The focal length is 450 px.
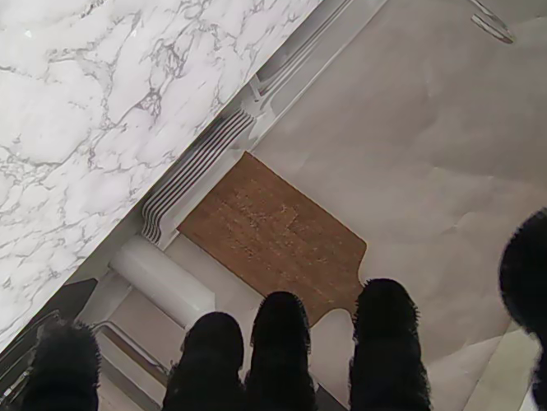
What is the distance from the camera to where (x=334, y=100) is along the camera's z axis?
0.756 metres

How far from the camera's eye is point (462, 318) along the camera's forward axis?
667mm

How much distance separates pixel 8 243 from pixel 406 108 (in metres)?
0.630

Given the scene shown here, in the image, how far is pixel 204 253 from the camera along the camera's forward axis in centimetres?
65.5

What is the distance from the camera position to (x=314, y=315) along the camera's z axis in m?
0.649

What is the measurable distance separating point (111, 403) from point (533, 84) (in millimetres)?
869

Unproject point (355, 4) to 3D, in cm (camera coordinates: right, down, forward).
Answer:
(15.0, -36.6, 81.8)

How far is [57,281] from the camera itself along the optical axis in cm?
53.7

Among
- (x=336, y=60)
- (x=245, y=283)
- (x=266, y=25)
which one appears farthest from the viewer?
(x=336, y=60)

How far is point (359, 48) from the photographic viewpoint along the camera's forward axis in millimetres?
792

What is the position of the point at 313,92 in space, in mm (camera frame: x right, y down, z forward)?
(68, -190, 757)

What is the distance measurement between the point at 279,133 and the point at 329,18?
0.801ft

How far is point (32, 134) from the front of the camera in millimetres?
291

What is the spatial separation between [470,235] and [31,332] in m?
0.648

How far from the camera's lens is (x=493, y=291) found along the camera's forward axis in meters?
0.684

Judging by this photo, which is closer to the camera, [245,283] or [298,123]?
[245,283]

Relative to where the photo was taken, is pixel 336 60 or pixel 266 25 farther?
pixel 336 60

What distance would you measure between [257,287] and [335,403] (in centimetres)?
18.9

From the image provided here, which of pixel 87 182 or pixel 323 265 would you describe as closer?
pixel 87 182

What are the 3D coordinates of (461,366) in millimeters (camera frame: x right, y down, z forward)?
(270, 232, 645)

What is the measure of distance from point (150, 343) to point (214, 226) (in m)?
0.183

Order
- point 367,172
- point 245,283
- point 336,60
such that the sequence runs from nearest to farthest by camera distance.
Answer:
point 245,283 → point 367,172 → point 336,60

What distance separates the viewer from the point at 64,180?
375mm
